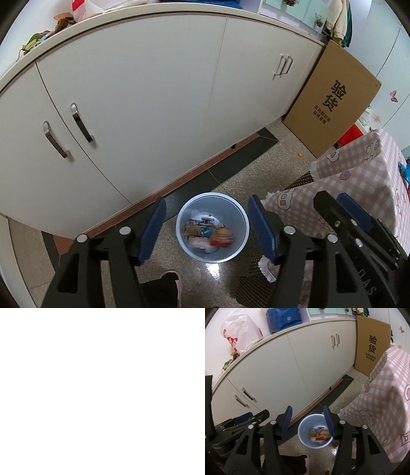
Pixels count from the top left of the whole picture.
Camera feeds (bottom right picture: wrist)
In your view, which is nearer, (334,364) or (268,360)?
(268,360)

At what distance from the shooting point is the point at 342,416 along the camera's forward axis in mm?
383

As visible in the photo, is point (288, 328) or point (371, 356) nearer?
point (288, 328)

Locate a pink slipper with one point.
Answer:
[307, 461]

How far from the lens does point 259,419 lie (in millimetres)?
110

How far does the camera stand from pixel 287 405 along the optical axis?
23.99 inches

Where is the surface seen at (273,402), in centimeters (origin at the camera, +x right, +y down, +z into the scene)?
(-24.3, 11.0, 50.3)

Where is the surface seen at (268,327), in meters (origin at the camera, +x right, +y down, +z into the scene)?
(-0.368, -0.557, 0.510)

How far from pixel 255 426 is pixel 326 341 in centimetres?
62.8

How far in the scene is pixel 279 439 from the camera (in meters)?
0.06

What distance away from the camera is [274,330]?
0.47 metres

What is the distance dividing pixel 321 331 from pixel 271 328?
1.432 feet

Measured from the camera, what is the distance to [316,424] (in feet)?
2.21

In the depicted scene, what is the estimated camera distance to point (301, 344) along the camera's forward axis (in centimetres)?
41.9

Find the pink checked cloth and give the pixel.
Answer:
(387,405)

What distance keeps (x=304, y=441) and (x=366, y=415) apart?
1.453 ft

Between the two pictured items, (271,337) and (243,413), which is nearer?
(271,337)

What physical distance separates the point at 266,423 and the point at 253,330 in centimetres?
70.2

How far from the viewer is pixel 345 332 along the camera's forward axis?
580 mm
